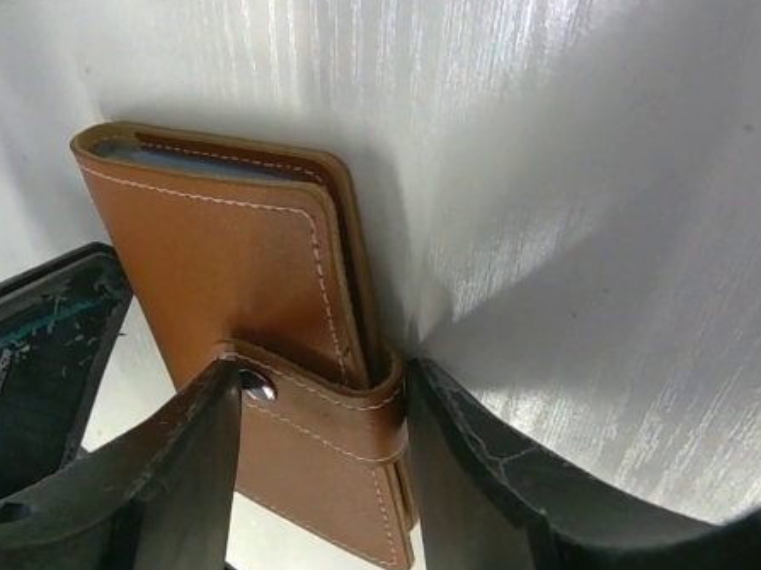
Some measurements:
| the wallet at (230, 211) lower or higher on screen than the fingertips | higher |
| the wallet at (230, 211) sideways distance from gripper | 1.7 centimetres to the left |
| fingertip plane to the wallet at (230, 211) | 1.7 centimetres |
